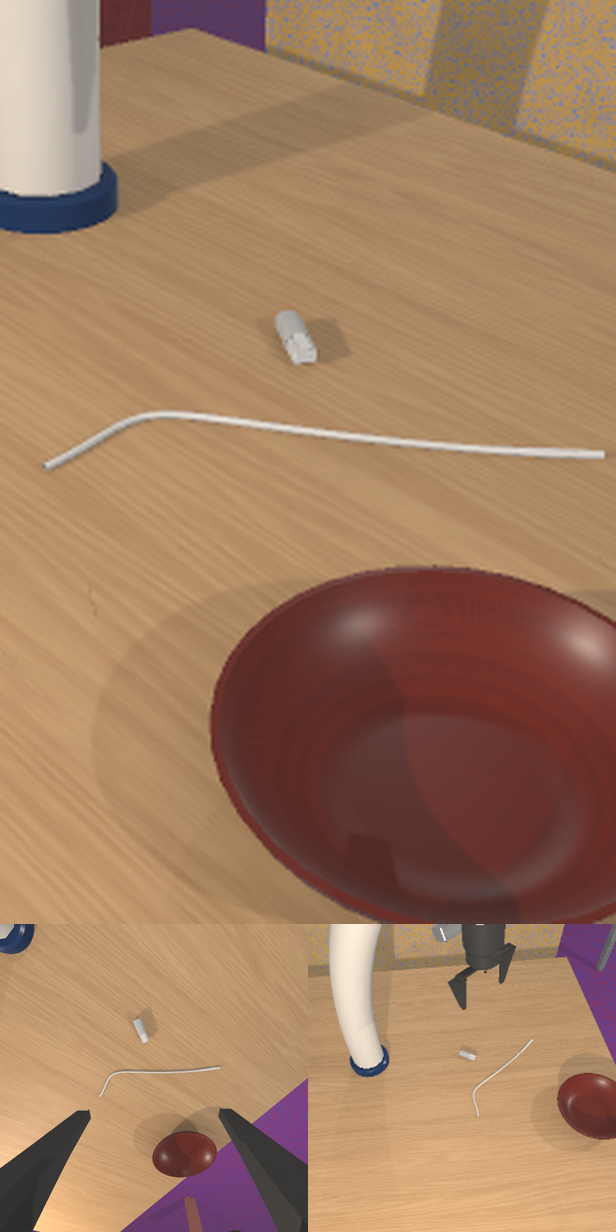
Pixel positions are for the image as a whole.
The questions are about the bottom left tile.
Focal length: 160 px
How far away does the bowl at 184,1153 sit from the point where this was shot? Somewhere near 41.3 centimeters.
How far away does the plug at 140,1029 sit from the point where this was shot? Somewhere near 26.8 centimeters.
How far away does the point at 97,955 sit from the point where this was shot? Somewhere near 23.3 centimeters.
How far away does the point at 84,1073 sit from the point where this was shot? Somewhere near 31.2 centimeters.
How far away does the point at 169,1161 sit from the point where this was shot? Somewhere near 41.2 centimeters.
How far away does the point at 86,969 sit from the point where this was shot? Somewhere near 24.0 centimeters.
